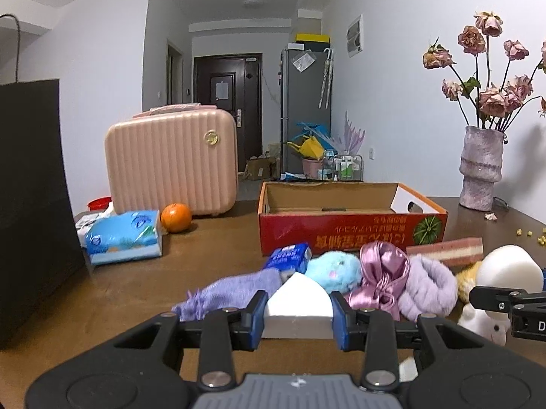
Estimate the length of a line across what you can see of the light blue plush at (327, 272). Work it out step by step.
Actual size ~ 7.1 cm
Opposite edges: (305, 272), (361, 272)
Size in the image = 361 - 305 = 56 px
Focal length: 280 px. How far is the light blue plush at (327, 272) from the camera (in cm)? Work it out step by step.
Distance = focal length * actual size / size in the image = 280 * 7.1 / 56 = 35.5 cm
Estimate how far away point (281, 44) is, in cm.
402.8
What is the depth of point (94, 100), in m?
2.07
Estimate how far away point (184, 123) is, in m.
0.52
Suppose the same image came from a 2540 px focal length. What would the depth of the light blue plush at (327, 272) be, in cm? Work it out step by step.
Distance = focal length * actual size / size in the image = 2540 * 7.1 / 56 = 322.0 cm
